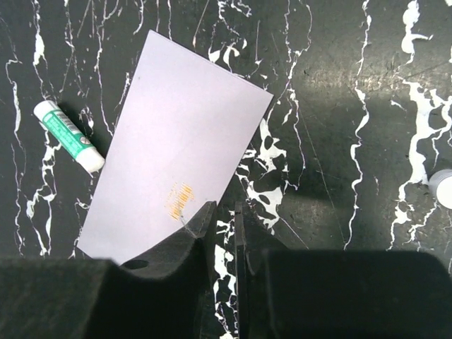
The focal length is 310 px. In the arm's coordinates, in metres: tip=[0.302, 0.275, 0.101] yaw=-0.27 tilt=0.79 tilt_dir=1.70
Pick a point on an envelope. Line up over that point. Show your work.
Envelope: pixel (194, 109)
Spot straight below the gripper: (270, 178)
Offset right in the picture ≈ -0.059 m
Offset up in the picture ≈ 0.052 m
Picture right, in the arm's axes = (cos(yaw), sin(yaw)) = (cos(-0.27), sin(-0.27)) = (0.964, -0.267)
Picture up, in the arm's axes = (-sin(yaw), cos(yaw)) = (0.267, 0.964)
Move = offset right × picture right + offset up × picture up = -0.059 × (0.964, -0.267) + 0.052 × (0.267, 0.964) = (-0.043, 0.066) m
New position = tip + move = (0.302, 0.275) + (-0.043, 0.066) = (0.259, 0.341) m
Distance to move = √((-0.043)² + 0.066²) = 0.079 m
Lined up to begin with (within 0.02 m)? 0.079 ≥ 0.02, so no
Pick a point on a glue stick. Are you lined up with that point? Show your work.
Glue stick: pixel (49, 113)
Spot straight below the gripper: (270, 178)
Offset right in the picture ≈ -0.191 m
Offset up in the picture ≈ 0.051 m
Picture right, in the arm's axes = (cos(yaw), sin(yaw)) = (cos(-0.27), sin(-0.27)) = (0.964, -0.267)
Picture up, in the arm's axes = (-sin(yaw), cos(yaw)) = (0.267, 0.964)
Move = offset right × picture right + offset up × picture up = -0.191 × (0.964, -0.267) + 0.051 × (0.267, 0.964) = (-0.171, 0.100) m
New position = tip + move = (0.302, 0.275) + (-0.171, 0.100) = (0.131, 0.375) m
Distance to move = √((-0.171)² + 0.100²) = 0.198 m
Lined up (within 0.02 m)? 0.198 ≥ 0.02, so no
